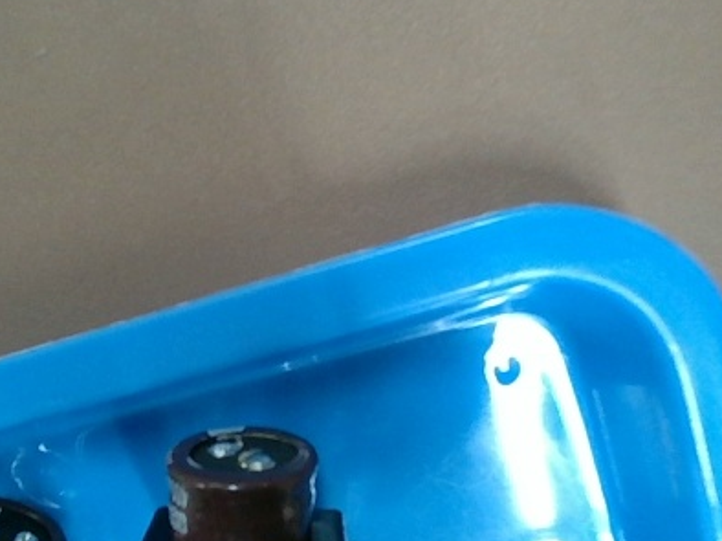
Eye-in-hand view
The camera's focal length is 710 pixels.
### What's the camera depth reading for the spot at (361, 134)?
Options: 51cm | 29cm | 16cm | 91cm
16cm

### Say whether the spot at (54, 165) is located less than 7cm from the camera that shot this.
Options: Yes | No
No

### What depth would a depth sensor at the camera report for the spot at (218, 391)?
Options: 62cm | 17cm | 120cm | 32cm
17cm

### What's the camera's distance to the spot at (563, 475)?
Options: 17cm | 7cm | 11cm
17cm

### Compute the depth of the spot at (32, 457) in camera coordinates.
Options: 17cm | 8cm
17cm

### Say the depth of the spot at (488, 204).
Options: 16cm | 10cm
16cm

